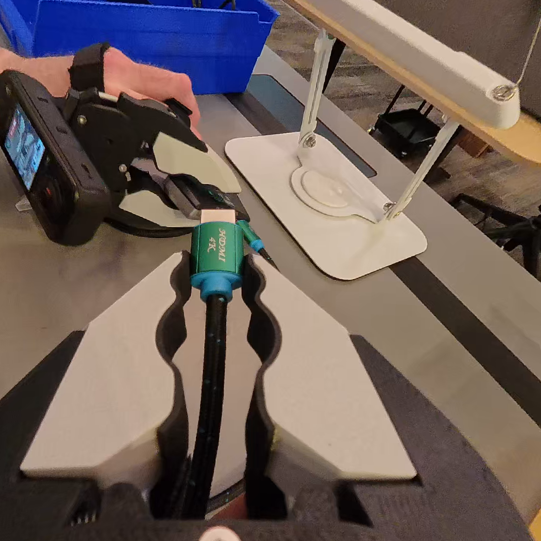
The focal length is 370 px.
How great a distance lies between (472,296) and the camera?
0.431 m

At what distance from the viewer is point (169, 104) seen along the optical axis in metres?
0.294

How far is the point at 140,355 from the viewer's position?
82mm

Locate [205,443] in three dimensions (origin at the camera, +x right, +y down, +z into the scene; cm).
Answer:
(-1.9, 4.9, 10.0)

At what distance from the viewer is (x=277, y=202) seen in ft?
1.358

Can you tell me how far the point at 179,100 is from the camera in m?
0.297

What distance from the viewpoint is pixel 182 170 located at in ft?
0.945

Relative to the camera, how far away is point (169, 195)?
1.003 feet

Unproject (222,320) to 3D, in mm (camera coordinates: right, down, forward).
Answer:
(-17, 17, 120)

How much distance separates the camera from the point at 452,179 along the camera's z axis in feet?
7.633

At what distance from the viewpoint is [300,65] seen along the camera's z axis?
105.54 inches

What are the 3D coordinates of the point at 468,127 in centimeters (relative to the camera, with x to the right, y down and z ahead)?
(13.5, -10.0, 29.9)
